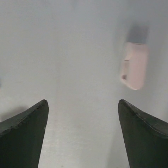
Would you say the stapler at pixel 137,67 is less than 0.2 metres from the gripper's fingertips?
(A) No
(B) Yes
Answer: B
